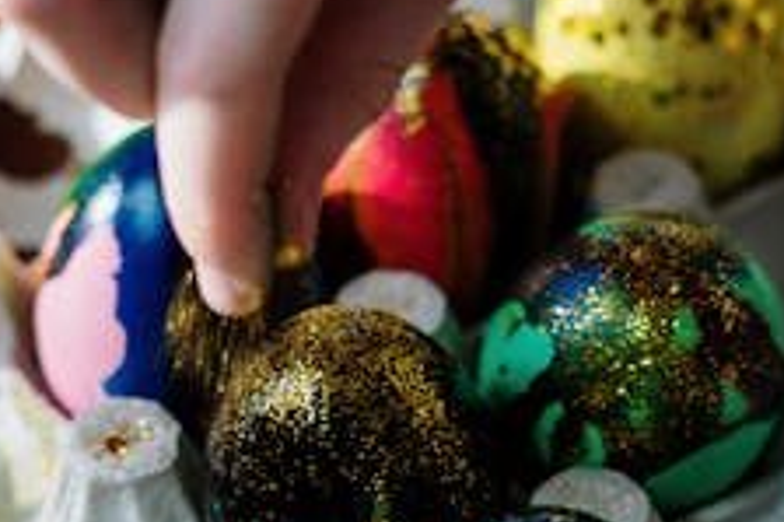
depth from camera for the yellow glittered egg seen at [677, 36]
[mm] 723
